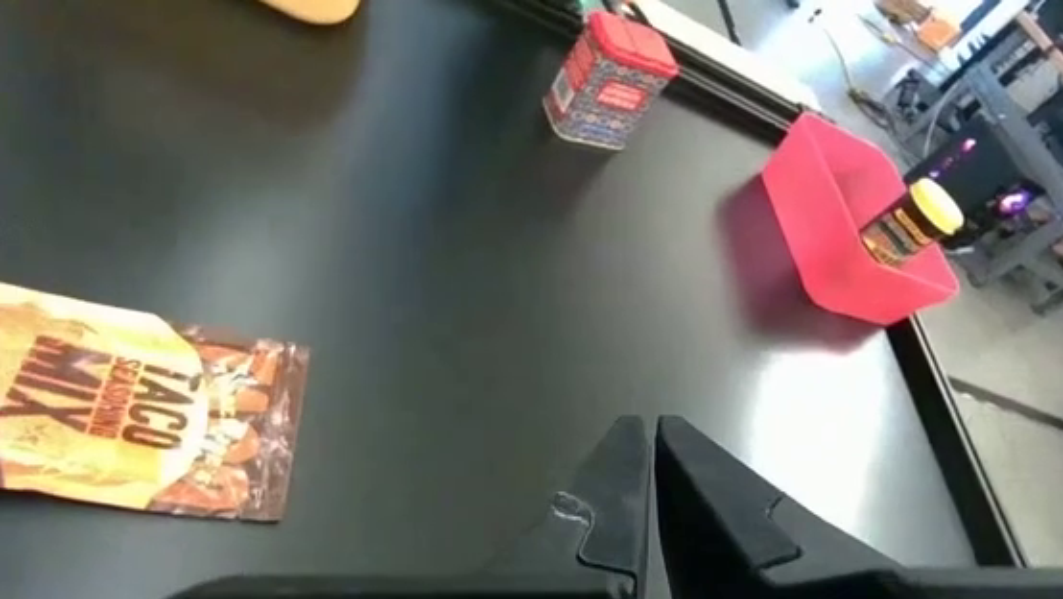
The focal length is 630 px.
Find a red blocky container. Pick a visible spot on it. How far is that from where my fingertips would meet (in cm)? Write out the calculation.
Where the fingertips would meet: at (664, 448), depth ≈ 10.9 cm
Red blocky container: at (829, 192), depth ≈ 51.9 cm
Ahead = object depth - fingertip depth = 51.9 - 10.9 = 41.0 cm
Right of the fingertips ≈ 17.8 cm
Down from the fingertips ≈ -14.2 cm
Total distance = sqrt(ahead^2 + right^2 + down^2) = sqrt(41.0^2 + 17.8^2 + (-14.2)^2) = 46.9 cm
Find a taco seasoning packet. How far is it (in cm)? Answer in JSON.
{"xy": [148, 404], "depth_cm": 23.0}
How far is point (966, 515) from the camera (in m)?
0.476
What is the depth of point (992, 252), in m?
3.214
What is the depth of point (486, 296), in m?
0.352
